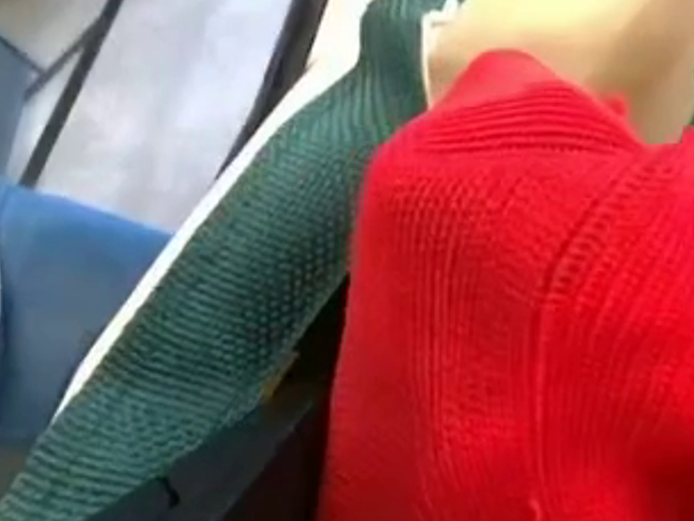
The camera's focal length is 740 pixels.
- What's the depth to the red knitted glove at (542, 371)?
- 7.6 cm.
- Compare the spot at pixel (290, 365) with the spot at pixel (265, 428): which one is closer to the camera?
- The spot at pixel (265, 428).
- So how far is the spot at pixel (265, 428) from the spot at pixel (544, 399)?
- 3.3 cm.
